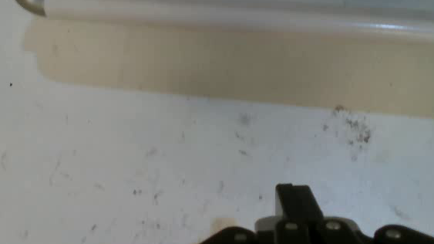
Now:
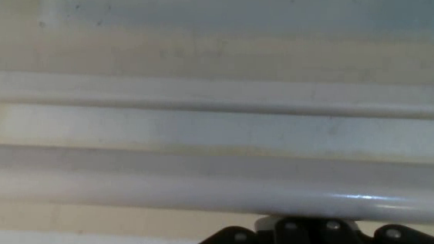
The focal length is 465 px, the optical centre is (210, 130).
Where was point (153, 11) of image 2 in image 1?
out of view
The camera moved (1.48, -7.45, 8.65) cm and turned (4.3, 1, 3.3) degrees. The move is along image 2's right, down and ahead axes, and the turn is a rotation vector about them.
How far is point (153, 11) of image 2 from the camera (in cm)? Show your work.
Match in image 1: out of view, so can't triangulate
Depth ≈ 28.3 cm
